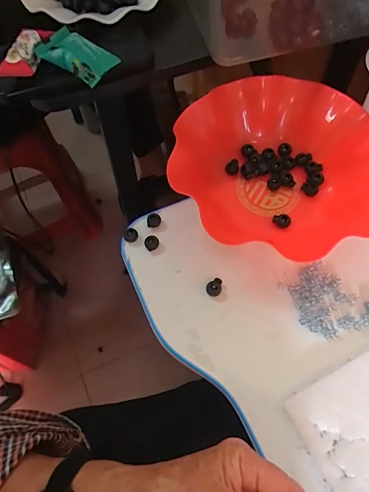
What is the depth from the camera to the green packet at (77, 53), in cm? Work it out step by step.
Edge pixels: (40, 42), (102, 78)
Actual span across the view ≈ 7.1 cm
Span in the image = sqrt((102 - 40)^2 + (78 - 42)^2) = 72 px
Focal length ≈ 380 px
Depth = focal length * actual span / span in the image = 380 * 7.1 / 72 = 37.5 cm
